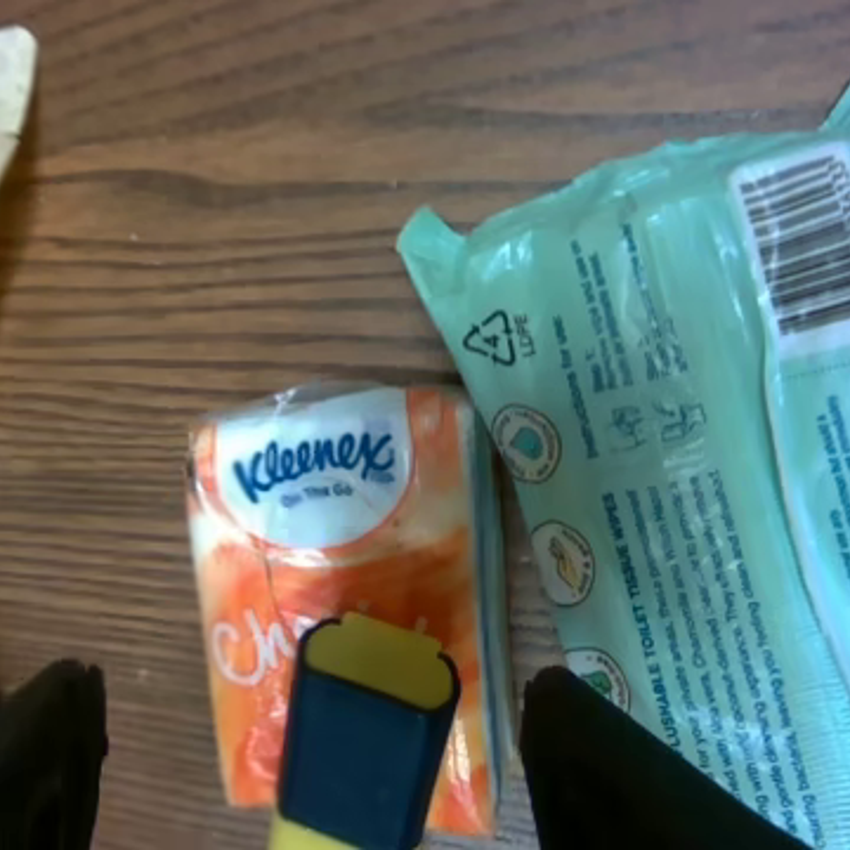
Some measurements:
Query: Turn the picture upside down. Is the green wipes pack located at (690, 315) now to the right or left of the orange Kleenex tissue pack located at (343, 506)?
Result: left
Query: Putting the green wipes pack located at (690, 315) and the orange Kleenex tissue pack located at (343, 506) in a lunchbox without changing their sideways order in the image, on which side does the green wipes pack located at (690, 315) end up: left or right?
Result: right
